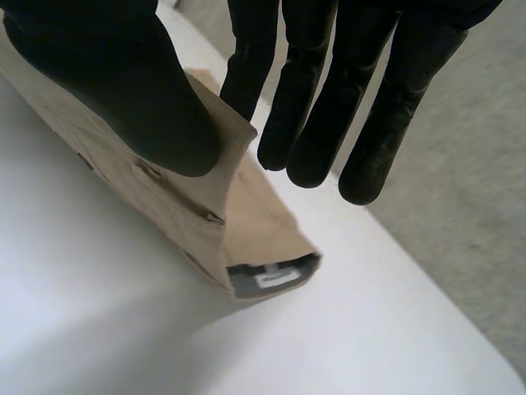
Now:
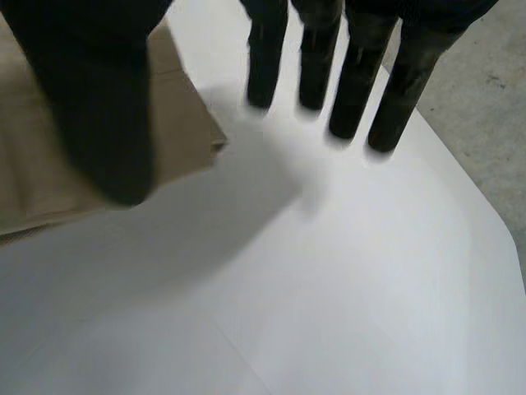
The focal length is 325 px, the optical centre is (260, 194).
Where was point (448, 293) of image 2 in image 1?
out of view
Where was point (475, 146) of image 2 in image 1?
[472, 298]
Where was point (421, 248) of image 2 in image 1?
out of view
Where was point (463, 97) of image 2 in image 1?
[454, 258]
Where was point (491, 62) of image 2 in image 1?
[470, 234]
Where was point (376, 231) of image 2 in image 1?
out of view
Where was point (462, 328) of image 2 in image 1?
out of view
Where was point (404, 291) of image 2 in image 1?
out of view
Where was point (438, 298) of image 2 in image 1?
out of view
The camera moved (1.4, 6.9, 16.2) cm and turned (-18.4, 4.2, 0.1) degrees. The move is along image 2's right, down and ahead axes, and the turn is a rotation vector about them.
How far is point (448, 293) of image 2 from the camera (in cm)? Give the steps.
Match in image 1: out of view, so can't triangulate
Depth ≈ 27.3 cm
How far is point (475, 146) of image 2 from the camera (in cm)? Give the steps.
Match in image 1: (472, 298)
Lens distortion: small
With the camera's turn undone = (472, 298) rotated by (18.4, -4.2, -0.1) degrees = (431, 188)
Parallax in x = 431 − 475 = -44 px
Pixels from centre = 431 − 260 = 171 px
Depth = (focal length × move right − pixels from centre × move ahead) ÷ parallax = (325 × 1.4 − 171 × 16.2) ÷ (-44) = (455 − 2770.2) ÷ (-44) = -2315.2 ÷ (-44) = 52.6 cm
